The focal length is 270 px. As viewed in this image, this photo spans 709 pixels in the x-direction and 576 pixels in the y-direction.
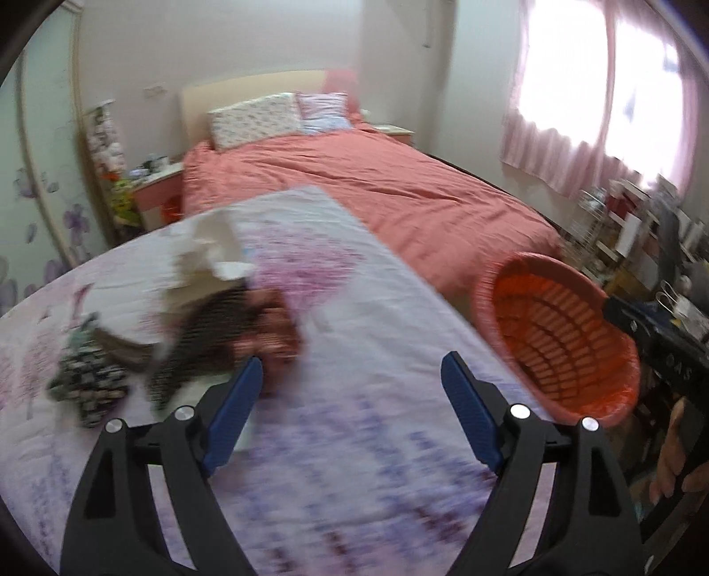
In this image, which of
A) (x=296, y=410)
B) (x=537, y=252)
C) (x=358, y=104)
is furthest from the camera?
(x=358, y=104)

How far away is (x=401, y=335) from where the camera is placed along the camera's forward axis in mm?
226

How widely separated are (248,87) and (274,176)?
1115 millimetres

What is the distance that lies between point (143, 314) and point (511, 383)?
1.186ft

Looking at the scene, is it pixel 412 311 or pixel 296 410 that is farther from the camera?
pixel 412 311

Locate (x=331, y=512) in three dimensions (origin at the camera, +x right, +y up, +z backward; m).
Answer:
(-0.013, -0.138, -0.126)

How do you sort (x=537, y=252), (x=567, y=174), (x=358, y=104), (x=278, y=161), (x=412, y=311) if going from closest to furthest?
(x=412, y=311)
(x=537, y=252)
(x=278, y=161)
(x=567, y=174)
(x=358, y=104)

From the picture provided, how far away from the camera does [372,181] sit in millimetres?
1139

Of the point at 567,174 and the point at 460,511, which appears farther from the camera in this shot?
the point at 567,174

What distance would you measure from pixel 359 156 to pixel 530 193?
171.3 centimetres

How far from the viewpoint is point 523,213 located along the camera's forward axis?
3.264 ft

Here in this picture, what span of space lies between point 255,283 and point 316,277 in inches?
2.51

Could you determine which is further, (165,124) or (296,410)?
(165,124)

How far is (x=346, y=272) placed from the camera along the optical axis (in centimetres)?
28.3

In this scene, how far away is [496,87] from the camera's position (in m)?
1.790

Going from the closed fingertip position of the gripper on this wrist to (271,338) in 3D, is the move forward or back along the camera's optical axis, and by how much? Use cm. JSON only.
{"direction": "forward", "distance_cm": 4.9}

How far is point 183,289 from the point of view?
8.02 inches

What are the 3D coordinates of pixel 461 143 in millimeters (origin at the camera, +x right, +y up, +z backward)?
(1163, 1560, -2455)

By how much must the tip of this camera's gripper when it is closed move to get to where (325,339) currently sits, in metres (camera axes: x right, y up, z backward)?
(-0.023, -0.007, -0.092)

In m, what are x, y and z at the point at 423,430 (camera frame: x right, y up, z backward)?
(0.049, -0.098, -0.167)

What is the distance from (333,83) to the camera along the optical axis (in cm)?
180.9

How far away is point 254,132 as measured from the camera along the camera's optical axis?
158.7cm

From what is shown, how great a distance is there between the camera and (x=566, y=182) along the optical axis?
1.557 meters

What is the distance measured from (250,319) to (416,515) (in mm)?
180

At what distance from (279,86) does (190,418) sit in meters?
2.292

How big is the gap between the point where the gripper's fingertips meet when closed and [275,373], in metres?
0.069

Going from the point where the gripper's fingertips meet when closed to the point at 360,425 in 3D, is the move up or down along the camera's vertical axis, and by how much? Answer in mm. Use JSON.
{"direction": "down", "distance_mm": 58}
